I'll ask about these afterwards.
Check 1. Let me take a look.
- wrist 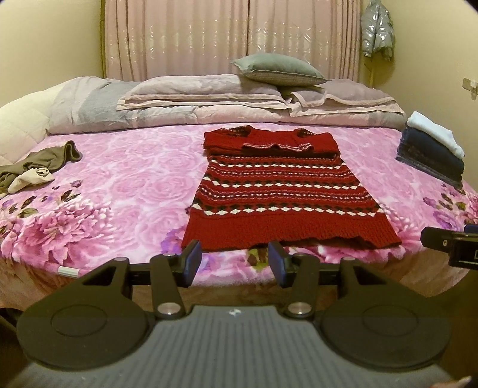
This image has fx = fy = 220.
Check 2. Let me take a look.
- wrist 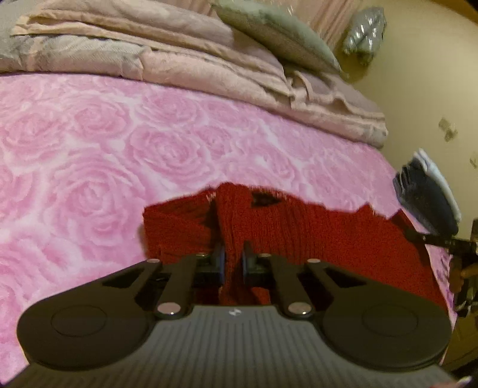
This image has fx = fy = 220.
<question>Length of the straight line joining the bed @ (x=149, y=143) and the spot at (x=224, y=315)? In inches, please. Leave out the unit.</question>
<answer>10.6</answer>
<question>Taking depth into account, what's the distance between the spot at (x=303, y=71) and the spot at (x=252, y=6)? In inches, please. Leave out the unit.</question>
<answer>10.5</answer>
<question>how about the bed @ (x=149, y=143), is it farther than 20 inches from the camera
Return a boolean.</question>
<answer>false</answer>
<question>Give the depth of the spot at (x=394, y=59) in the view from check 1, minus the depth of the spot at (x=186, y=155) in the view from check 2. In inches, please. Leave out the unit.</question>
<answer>50.3</answer>
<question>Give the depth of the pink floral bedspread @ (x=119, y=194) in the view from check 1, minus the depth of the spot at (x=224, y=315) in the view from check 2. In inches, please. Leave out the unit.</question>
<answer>16.1</answer>
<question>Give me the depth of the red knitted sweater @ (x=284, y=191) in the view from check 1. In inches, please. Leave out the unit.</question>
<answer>18.5</answer>
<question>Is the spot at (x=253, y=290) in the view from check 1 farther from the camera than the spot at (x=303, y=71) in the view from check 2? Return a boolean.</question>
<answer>false</answer>
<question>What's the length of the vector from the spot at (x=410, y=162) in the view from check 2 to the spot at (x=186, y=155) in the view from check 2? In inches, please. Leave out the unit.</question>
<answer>31.9</answer>
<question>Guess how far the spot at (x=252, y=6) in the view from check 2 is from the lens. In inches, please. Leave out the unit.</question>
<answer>17.6</answer>
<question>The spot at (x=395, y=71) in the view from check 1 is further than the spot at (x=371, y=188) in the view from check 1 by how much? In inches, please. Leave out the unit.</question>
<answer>43.8</answer>
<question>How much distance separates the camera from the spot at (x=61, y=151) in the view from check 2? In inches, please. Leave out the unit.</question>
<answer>7.8</answer>
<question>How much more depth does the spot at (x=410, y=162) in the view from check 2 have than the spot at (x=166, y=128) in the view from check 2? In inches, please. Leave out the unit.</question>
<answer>12.6</answer>
